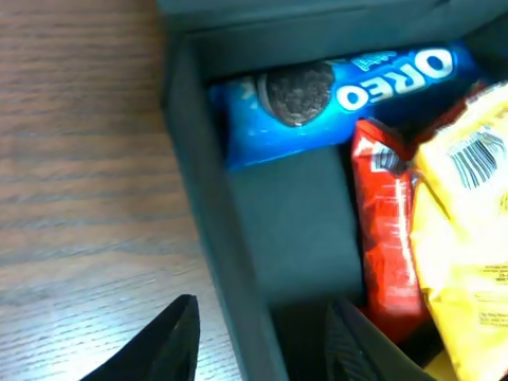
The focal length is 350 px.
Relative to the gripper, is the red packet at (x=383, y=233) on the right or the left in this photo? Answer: Right
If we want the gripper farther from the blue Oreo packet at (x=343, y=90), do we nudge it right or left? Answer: Left
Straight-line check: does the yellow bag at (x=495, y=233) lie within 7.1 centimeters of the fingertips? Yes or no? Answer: No
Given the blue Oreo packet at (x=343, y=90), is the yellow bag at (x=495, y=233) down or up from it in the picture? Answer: Down
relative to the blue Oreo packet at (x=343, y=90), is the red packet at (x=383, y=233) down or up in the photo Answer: Down
